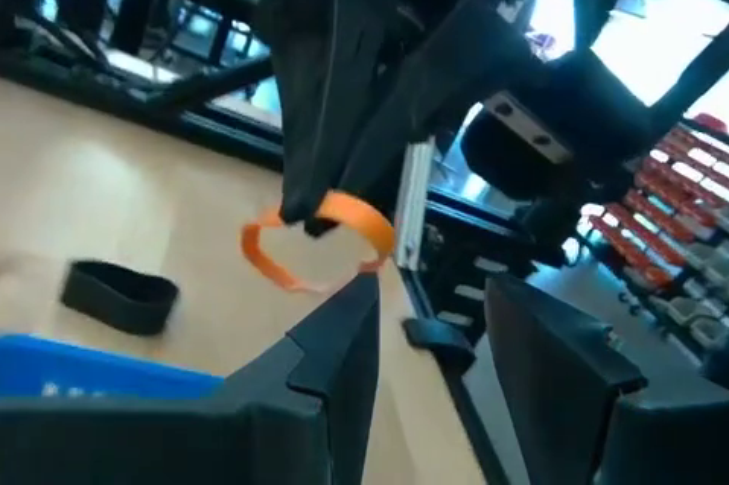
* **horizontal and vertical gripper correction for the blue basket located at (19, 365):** Left 4.8 in, down 1.5 in
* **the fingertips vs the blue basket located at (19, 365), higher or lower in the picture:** Higher
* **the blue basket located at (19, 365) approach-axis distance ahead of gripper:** 1.1 in
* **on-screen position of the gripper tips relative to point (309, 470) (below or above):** Above
